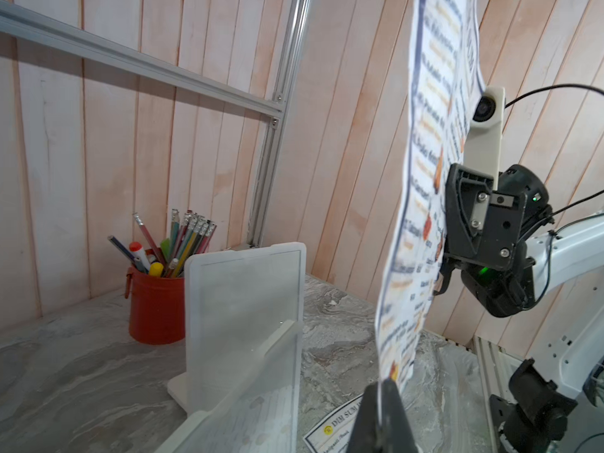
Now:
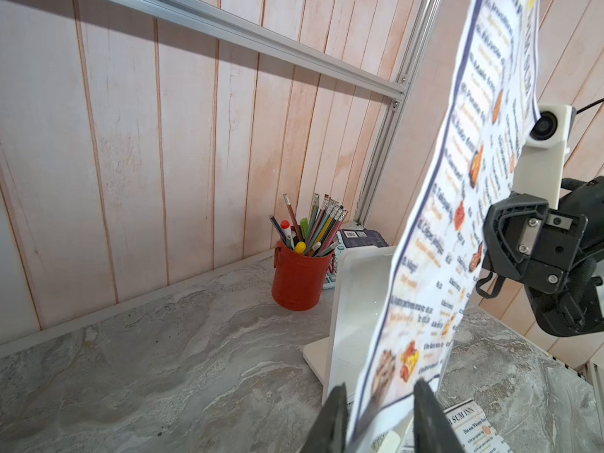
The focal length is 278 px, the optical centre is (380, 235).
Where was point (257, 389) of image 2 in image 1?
[96, 442]
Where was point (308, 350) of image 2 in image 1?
[173, 384]
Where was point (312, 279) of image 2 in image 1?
[177, 304]
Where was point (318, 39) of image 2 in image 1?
[167, 51]
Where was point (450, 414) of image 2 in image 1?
[342, 411]
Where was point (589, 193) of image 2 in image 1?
moved
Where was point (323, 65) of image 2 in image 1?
[177, 78]
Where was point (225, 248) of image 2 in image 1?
[60, 288]
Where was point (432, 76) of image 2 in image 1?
[308, 95]
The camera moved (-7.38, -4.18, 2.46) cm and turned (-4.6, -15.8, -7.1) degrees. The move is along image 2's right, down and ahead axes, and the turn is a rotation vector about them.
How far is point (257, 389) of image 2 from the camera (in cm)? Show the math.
In image 1: (96, 442)
Lens distortion: small, but non-square pixels can throw off triangulation
Depth by eye ≈ 37.3 cm
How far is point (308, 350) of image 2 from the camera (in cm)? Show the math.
In image 1: (173, 384)
Lens distortion: small, but non-square pixels can throw off triangulation
Depth by eye ≈ 43.5 cm
